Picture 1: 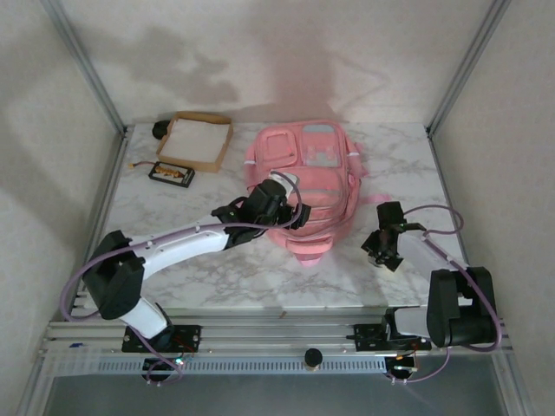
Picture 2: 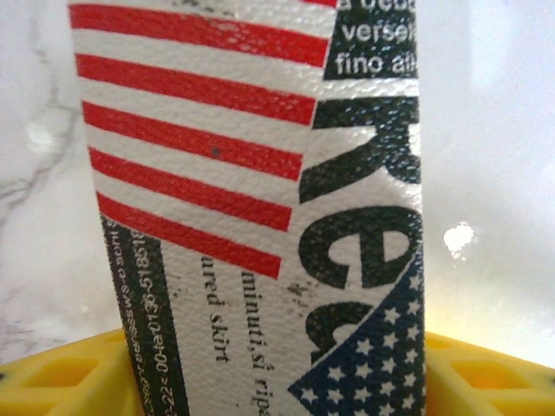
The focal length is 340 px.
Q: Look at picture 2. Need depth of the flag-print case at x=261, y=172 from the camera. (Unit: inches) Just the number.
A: 2.2
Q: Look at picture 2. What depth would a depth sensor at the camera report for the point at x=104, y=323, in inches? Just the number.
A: 4.1
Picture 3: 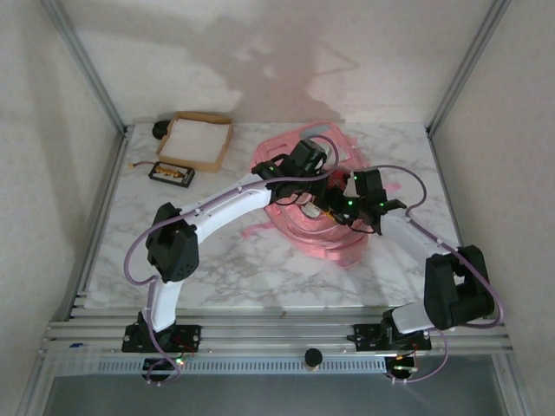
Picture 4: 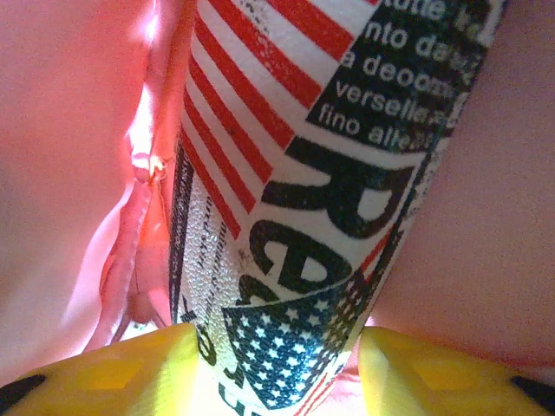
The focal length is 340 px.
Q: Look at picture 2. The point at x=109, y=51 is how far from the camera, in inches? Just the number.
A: 2.1
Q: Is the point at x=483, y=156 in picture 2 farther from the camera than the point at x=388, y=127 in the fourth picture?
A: yes
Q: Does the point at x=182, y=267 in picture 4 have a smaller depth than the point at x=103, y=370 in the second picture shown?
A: no
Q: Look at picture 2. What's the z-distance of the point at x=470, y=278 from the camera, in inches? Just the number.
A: 3.6
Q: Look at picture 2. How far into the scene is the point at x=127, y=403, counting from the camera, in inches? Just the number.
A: 2.9
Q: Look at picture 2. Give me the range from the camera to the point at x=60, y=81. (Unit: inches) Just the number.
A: 3.5
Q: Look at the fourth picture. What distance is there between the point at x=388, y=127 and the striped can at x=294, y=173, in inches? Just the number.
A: 0.8
